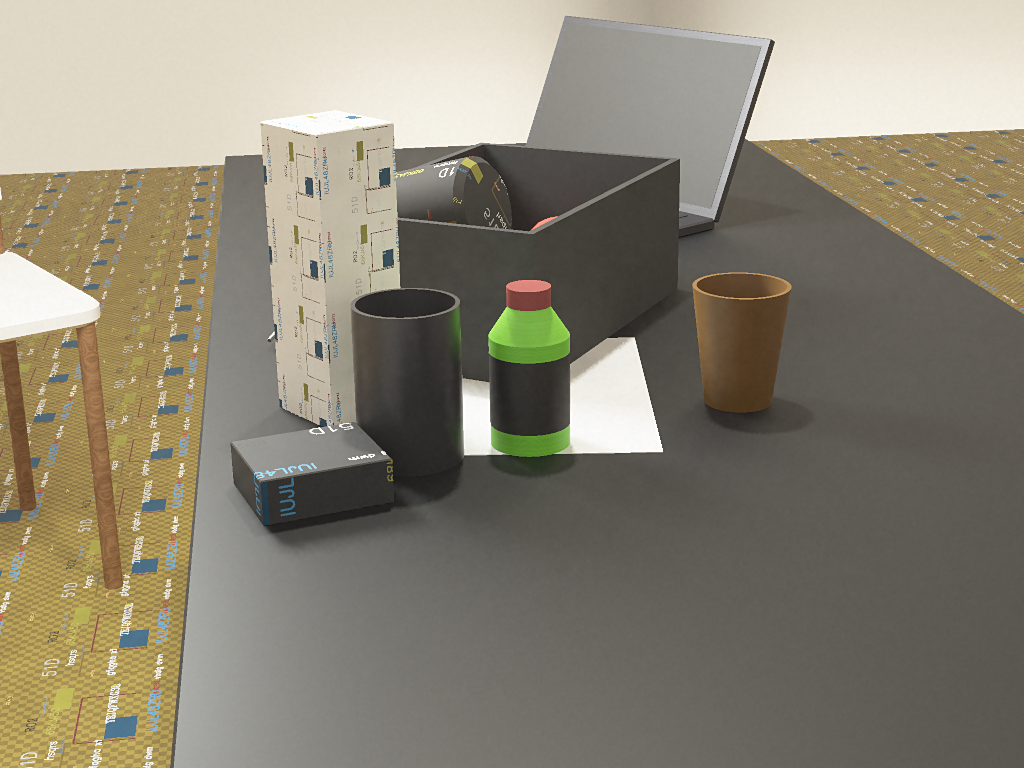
### Let me know the depth of the box at column 326, row 249. Use mm. Digits only.
1076

### Let me know the depth of the cup at column 740, row 337. Use mm. Digits only.
1119

### Let me know the depth of the bottle at column 529, row 374. Use mm. Digits only.
1050

### Let me know the depth of pixel column 391, row 570. Use mm. Digits only.
910

### Let me know the depth of pixel column 299, row 292. Use mm. Digits only.
1109

### Let me know the depth of pixel column 618, row 119. Use mm. Digits only.
1777

### Pixel column 639, row 161 or pixel column 554, row 375, which one's closer?
pixel column 554, row 375

### Say whether pixel column 519, row 235 is located less than 600mm from the camera that shot this.
no

